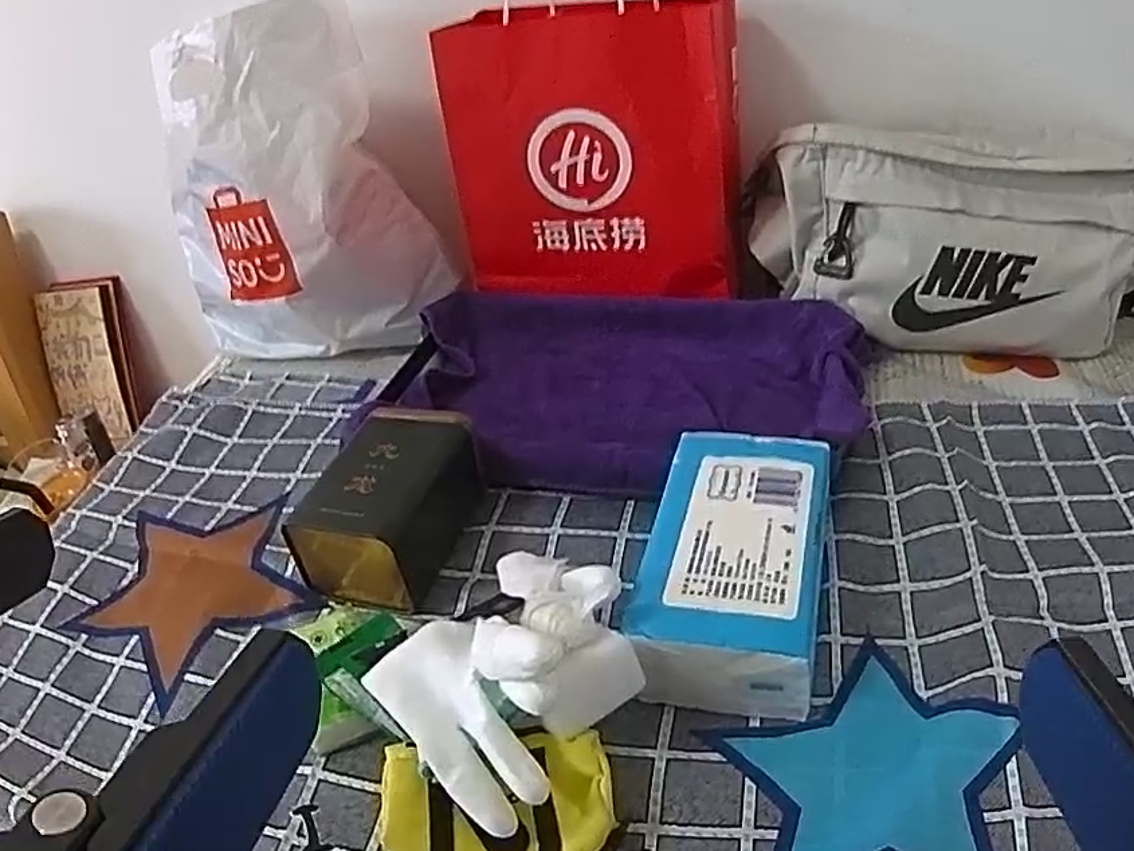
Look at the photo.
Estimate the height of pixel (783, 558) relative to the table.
Its height is 2.2 inches.
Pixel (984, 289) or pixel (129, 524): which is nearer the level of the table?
Pixel (129, 524) is lower.
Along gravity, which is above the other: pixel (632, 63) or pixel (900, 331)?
It's pixel (632, 63).
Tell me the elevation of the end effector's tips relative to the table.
I'd estimate 9.7 inches.
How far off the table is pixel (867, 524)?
It's 0.0 inches up.
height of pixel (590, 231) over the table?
Its height is 3.6 inches.
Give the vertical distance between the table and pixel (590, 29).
It's 10.2 inches up.
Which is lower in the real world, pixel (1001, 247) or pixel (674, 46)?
Pixel (1001, 247) is lower.
